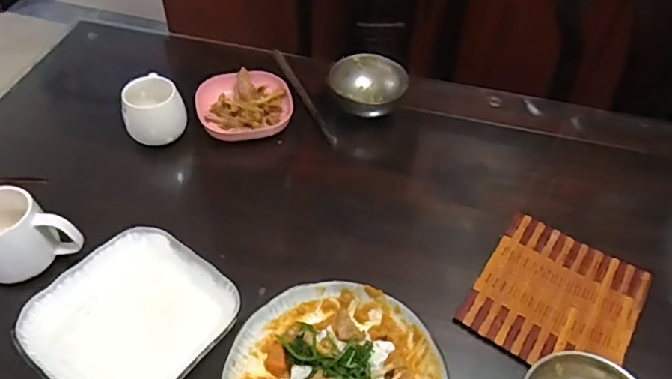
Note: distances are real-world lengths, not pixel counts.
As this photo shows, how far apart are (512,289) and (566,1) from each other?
2.030ft

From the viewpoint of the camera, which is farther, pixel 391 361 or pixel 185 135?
pixel 185 135

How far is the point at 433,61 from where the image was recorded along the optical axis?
5.229 feet

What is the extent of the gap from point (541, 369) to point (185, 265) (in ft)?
1.348

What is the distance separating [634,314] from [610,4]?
0.609 m

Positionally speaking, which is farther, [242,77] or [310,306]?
[242,77]

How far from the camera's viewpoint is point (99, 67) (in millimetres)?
1029

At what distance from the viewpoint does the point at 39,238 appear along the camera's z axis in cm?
64.1

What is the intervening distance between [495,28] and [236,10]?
0.825 meters

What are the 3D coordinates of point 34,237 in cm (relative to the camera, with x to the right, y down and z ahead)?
(-35.3, 5.6, 63.5)

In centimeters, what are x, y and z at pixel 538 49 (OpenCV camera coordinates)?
(62.8, -43.3, 168.5)

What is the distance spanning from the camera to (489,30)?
1668 millimetres

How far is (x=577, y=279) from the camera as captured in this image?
69.1 cm

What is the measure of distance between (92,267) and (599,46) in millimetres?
962

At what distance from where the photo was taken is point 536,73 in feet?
5.643

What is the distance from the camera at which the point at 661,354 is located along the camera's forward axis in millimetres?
654

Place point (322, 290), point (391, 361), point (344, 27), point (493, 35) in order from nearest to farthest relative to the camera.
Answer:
point (391, 361), point (322, 290), point (344, 27), point (493, 35)

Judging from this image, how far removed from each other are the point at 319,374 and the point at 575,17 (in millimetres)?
845

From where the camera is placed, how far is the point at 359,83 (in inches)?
35.33

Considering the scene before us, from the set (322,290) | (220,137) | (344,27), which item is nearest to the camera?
(322,290)

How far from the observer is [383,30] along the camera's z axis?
1513mm

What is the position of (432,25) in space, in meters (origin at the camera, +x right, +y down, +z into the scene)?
(0.276, -0.468, 1.548)

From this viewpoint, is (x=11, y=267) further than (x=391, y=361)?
Yes
